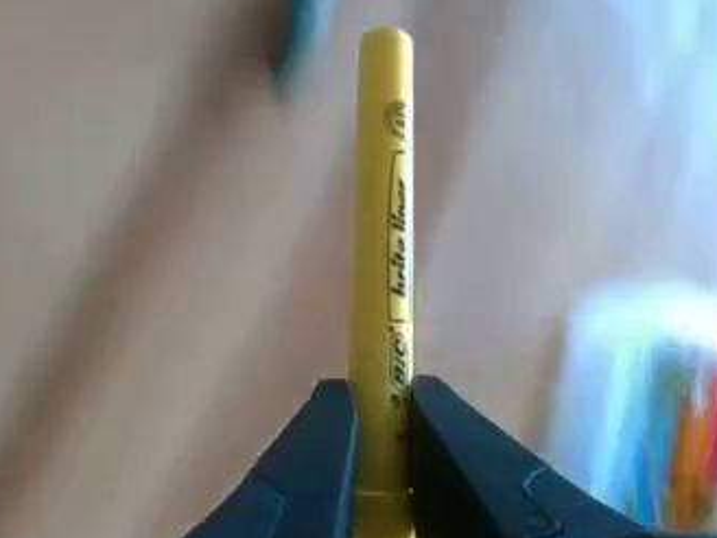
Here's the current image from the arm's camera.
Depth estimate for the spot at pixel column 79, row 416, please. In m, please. Its depth is about 0.156 meters.
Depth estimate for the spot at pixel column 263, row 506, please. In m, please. Its depth is about 0.066 meters.
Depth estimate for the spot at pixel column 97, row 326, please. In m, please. Its depth is about 0.158 meters.
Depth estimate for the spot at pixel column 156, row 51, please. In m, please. Its depth is about 0.162 meters.
